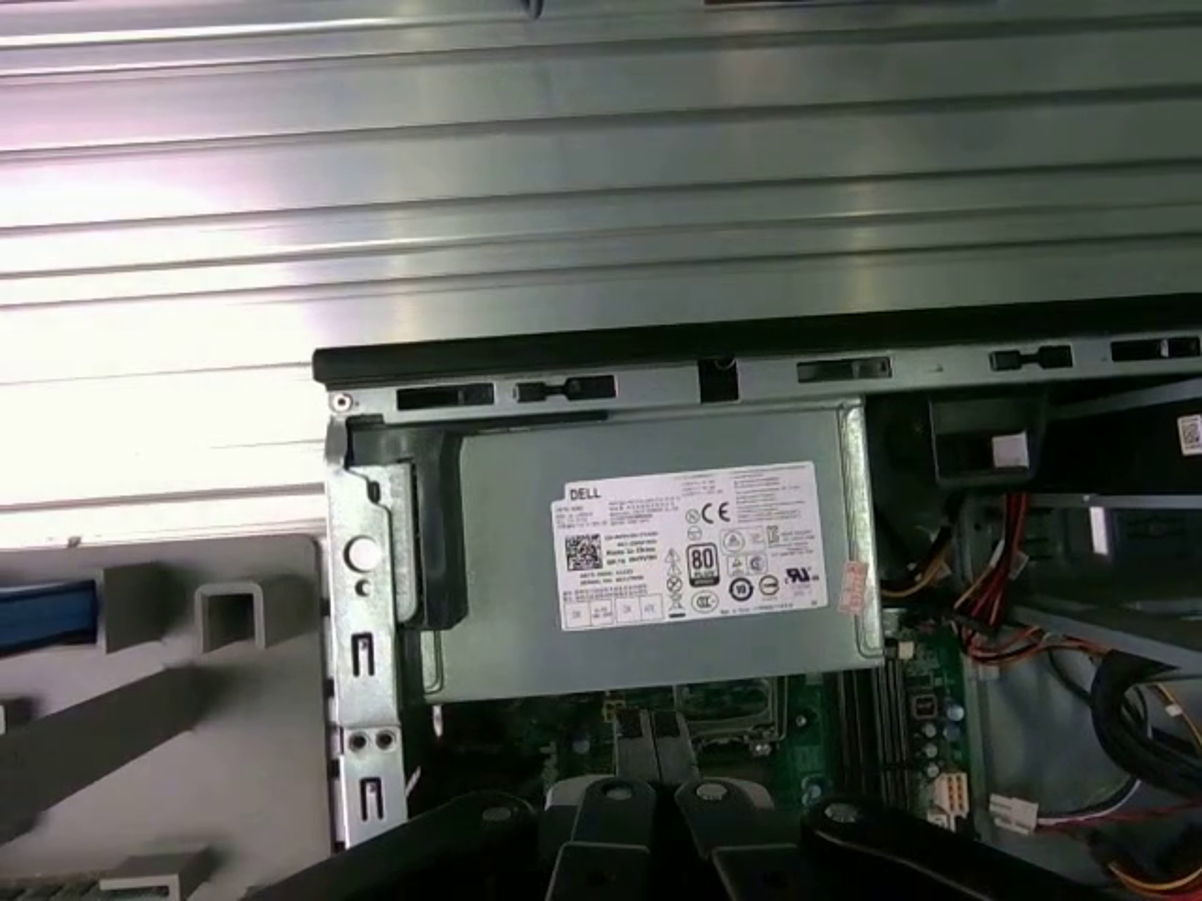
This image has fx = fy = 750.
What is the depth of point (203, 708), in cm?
35.7
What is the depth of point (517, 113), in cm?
38.0
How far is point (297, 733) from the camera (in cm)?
35.8
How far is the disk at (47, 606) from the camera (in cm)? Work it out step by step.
True span: about 2.4 cm
Edge pixels: (45, 586), (51, 644)
Span in the image = sqrt((51 - 45)^2 + (644 - 586)^2) = 58 px
Depth = focal length * true span / span in the image = 750 * 2.4 / 58 = 31.0 cm
